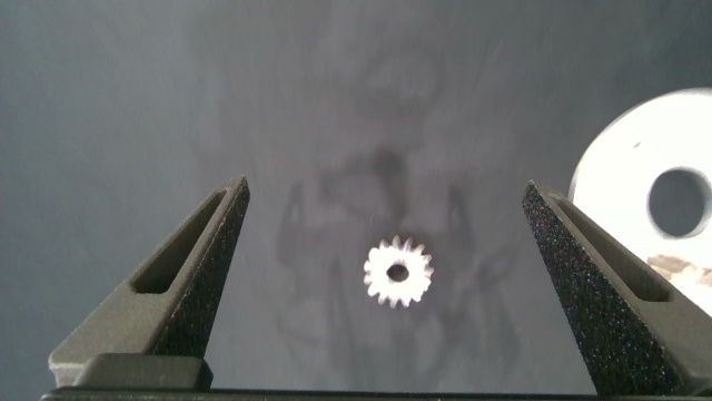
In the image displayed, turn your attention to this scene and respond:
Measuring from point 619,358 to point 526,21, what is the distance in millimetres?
225

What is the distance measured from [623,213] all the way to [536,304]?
0.280ft

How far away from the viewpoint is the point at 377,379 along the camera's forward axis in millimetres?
262

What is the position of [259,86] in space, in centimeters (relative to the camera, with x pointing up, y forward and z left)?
(7.6, 24.1, 6.4)

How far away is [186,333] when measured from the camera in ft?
0.260

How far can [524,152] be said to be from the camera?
9.63 inches

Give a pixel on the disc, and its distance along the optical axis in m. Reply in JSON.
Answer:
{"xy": [623, 167], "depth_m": 0.240}

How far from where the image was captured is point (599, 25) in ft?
0.772

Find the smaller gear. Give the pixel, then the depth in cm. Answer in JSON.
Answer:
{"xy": [397, 272], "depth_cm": 23.6}

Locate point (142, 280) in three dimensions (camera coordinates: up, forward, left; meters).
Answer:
(-0.018, 0.082, 0.049)

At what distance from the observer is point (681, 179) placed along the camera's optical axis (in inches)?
9.58

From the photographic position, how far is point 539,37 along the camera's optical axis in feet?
0.776

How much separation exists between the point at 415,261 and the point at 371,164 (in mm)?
71

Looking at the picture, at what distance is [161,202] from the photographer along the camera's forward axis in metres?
0.249

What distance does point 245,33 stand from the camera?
9.34 inches

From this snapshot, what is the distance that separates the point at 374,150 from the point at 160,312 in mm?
189
